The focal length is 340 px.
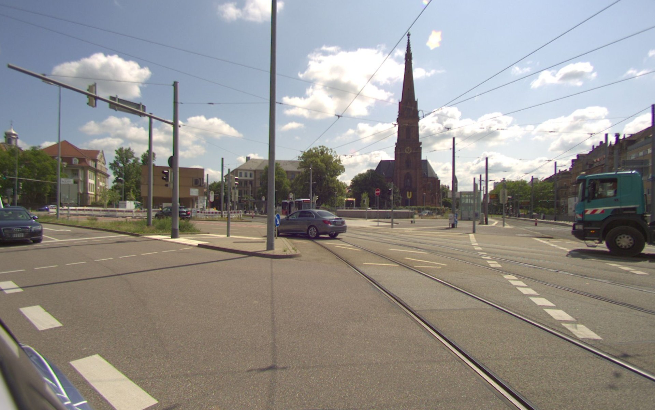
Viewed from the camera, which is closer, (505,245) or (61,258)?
(61,258)

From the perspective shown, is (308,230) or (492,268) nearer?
(492,268)

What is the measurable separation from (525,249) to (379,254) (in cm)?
619

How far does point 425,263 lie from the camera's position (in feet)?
30.8

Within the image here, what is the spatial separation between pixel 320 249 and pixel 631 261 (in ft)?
31.4

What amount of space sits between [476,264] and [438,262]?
3.12 ft

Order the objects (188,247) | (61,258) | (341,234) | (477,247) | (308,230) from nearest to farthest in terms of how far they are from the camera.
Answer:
1. (61,258)
2. (188,247)
3. (477,247)
4. (341,234)
5. (308,230)

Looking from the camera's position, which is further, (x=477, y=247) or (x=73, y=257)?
(x=477, y=247)

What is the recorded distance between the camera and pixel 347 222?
15667 mm

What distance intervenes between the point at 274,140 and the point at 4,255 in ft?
31.7

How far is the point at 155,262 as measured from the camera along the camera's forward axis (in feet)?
31.8

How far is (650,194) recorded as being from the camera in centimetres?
1109

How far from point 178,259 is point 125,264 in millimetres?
1387

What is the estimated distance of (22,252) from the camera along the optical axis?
470 inches

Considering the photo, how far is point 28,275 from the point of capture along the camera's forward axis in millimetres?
7970

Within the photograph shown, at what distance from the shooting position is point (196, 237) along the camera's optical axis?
59.2ft

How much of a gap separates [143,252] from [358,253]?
7406 mm

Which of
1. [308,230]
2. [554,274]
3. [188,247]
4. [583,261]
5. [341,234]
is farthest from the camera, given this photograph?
[308,230]

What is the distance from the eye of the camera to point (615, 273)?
7922mm

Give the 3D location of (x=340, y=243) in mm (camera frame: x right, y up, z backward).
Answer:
(781, -1694, -14903)

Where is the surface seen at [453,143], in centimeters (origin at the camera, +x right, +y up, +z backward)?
(1145, 510, -2980)

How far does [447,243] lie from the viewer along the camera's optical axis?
50.9ft

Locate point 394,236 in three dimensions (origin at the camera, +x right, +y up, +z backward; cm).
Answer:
(421, -185, -1986)
